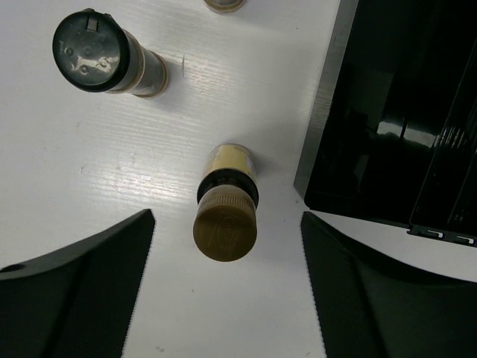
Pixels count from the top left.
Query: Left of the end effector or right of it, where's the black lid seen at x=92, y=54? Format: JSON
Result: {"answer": "left"}
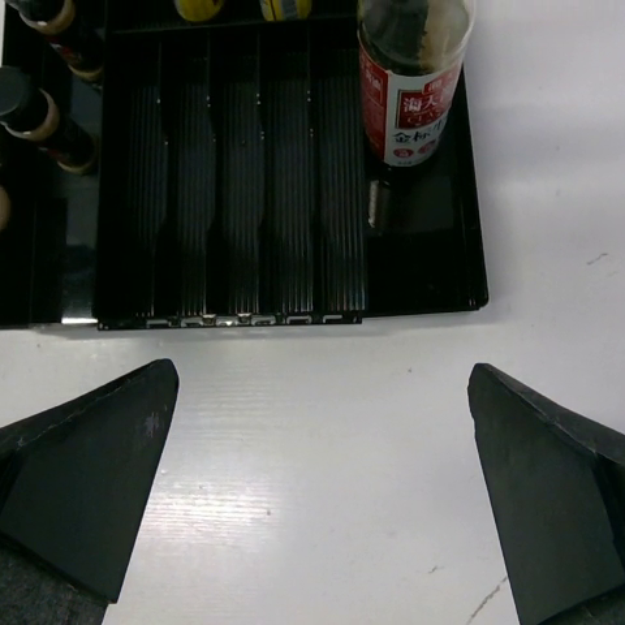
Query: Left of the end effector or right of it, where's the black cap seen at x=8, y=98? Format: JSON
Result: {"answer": "left"}
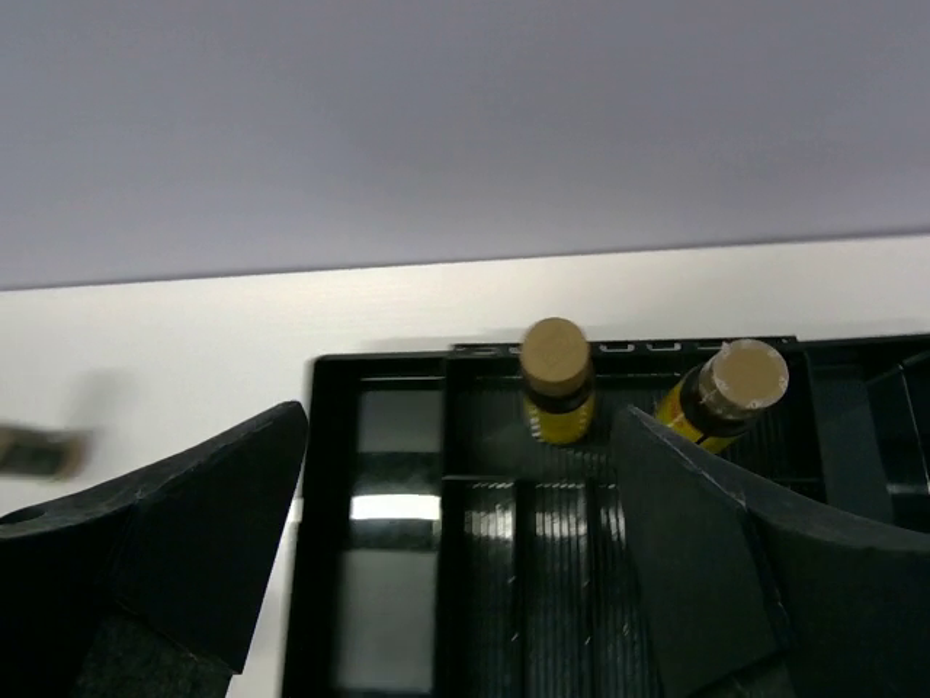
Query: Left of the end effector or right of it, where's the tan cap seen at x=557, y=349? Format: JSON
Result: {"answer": "right"}
